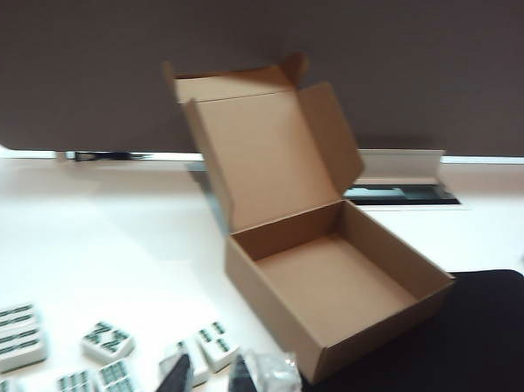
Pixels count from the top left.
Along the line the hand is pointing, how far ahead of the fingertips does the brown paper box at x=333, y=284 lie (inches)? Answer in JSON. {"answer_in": 13.6}
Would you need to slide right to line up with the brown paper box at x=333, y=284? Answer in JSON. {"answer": true}
